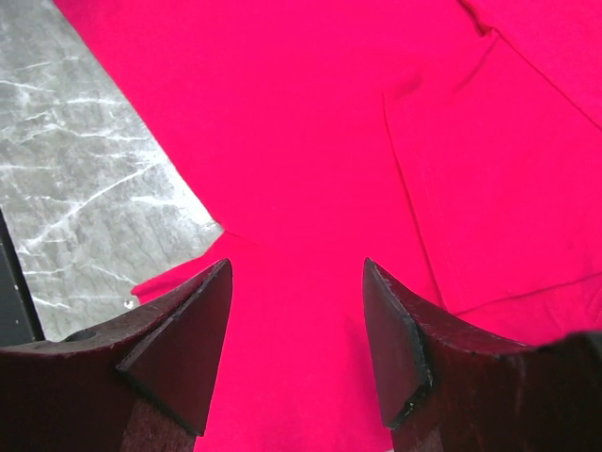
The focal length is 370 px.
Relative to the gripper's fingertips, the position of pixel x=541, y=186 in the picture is higher.
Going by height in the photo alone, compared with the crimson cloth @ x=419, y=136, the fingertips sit lower.
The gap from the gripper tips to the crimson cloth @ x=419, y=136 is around 0.180 meters.
